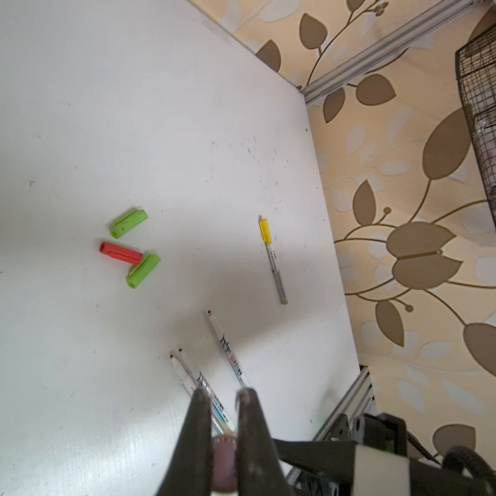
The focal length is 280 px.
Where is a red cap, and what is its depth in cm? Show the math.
Location: (117, 252)
Edge pixels: (100, 247), (141, 259)
Apparent span = √((141 - 100)² + (259 - 247)²) = 43 px
Physical span ≈ 3.9 cm
Depth = focal length · physical span / apparent span = 280 · 3.9 / 43 = 25.4 cm
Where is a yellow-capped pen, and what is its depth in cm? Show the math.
Location: (263, 221)
Edge pixels: (262, 218), (283, 304)
Apparent span = √((283 - 262)² + (304 - 218)²) = 89 px
Physical span ≈ 13.9 cm
Depth = focal length · physical span / apparent span = 280 · 13.9 / 89 = 43.7 cm
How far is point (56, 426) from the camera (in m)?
0.21
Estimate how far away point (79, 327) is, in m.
0.23
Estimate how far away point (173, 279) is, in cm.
31.4
